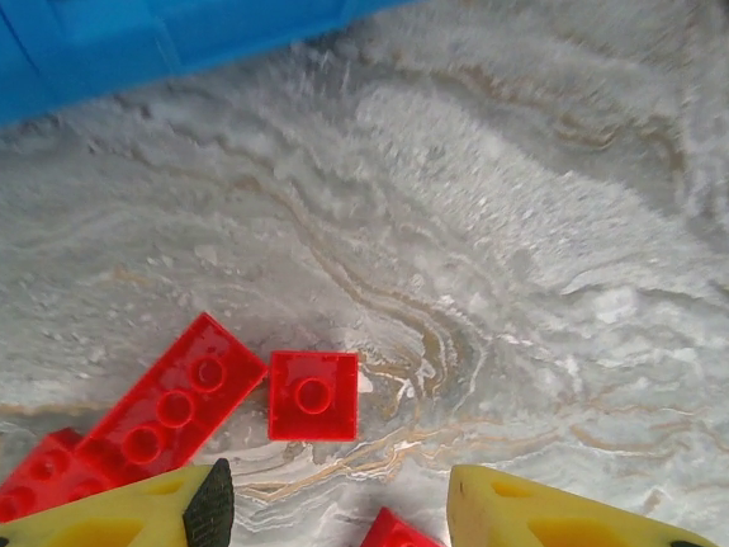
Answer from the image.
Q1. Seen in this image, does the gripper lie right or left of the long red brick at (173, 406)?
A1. right

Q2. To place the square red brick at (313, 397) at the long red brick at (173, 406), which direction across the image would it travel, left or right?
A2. left

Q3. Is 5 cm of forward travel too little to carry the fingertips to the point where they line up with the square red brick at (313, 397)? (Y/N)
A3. Y

